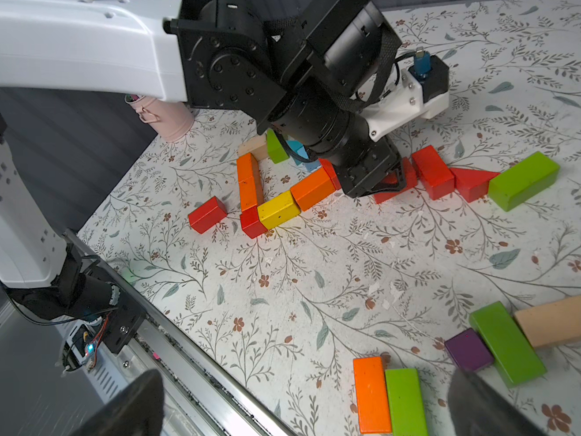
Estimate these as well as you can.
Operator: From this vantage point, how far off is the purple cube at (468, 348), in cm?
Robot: 25.9 cm from the camera.
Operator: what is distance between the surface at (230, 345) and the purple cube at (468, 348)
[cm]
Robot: 28.2 cm or so.
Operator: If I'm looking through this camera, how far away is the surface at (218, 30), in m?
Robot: The surface at (218, 30) sits about 0.204 m away.
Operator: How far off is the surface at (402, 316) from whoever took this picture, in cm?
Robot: Close to 32.3 cm.
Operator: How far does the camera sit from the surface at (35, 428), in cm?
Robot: 47.3 cm, roughly.
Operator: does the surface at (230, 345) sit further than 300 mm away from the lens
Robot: yes
